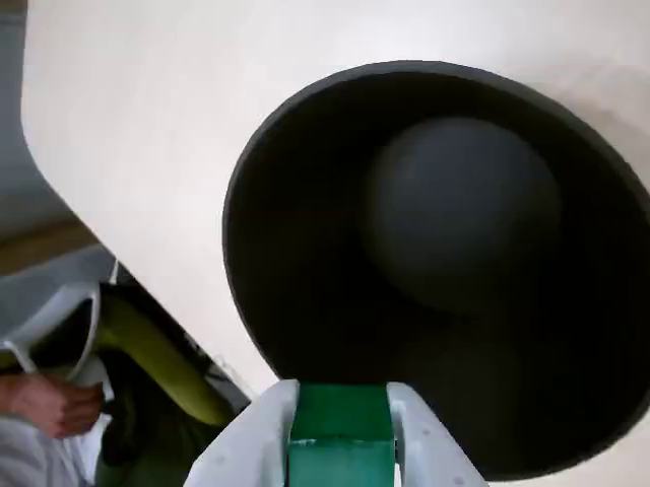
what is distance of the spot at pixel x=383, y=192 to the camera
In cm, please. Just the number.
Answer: 21.1
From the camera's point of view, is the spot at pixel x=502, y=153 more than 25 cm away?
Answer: no
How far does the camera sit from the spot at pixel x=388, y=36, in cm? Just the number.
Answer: 19.1
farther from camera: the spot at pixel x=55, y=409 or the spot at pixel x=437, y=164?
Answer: spot at pixel x=55, y=409
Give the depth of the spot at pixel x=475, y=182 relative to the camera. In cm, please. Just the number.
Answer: 18.6
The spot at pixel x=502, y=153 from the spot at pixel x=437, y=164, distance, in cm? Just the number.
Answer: 3.0
